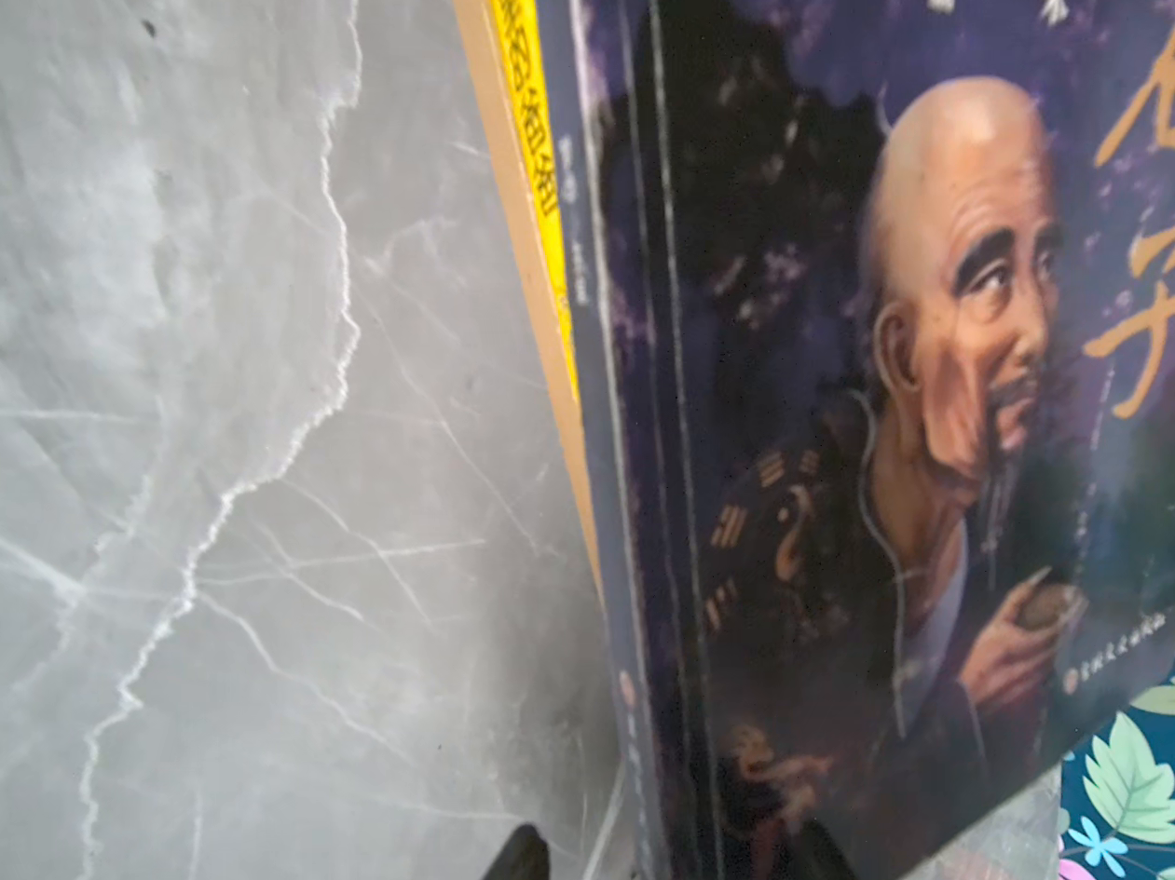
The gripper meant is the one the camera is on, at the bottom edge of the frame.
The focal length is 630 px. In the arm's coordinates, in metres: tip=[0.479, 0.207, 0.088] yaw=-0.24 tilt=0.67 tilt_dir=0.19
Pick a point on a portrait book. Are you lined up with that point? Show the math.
Portrait book: at (938, 393)
Spot straight below the gripper: (656, 856)
Offset right in the image ≈ 0.038 m
Offset up in the image ≈ 0.064 m
Image right, in the arm's axes = (cos(yaw), sin(yaw)) = (cos(-0.24), sin(-0.24)) = (0.971, -0.238)
Image up, in the arm's axes = (-sin(yaw), cos(yaw)) = (0.238, 0.971)
Move = offset right * image right + offset up * image up = 0.038 * (0.971, -0.238) + 0.064 * (0.238, 0.971) = (0.052, 0.053) m
Goal = tip + move = (0.479, 0.207) + (0.052, 0.053) = (0.531, 0.260) m
Length of the move = sqrt(0.052^2 + 0.053^2) = 0.074 m
Lined up (within 0.02 m)? 0.074 >= 0.02, so no
